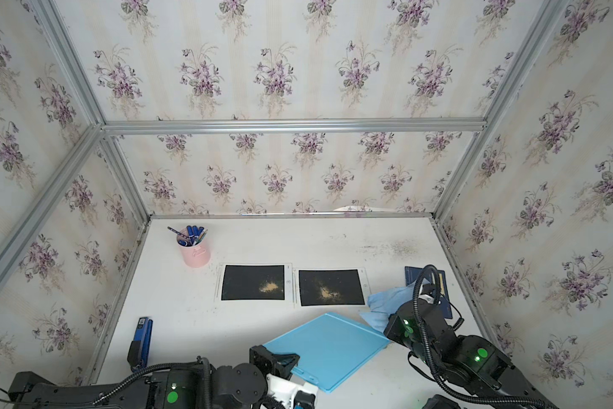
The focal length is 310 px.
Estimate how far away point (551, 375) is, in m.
0.781
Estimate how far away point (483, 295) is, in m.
1.040
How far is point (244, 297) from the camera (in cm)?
99.7
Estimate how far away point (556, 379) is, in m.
0.769
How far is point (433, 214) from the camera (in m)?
1.280
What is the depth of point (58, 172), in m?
0.784
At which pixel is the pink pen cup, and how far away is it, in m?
(197, 255), 1.019 m
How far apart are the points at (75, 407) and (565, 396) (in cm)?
102.7
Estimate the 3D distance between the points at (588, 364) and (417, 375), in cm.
43.8
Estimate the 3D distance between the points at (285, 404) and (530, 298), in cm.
77.4
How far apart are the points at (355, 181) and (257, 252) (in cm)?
46.0
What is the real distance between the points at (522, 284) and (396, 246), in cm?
38.9
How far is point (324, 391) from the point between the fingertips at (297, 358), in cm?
10.7
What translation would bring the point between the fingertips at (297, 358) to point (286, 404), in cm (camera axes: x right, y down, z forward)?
-2.4, 2.7, -12.8
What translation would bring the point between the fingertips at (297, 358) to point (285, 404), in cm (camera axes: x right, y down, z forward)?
-2.7, 2.8, -12.7
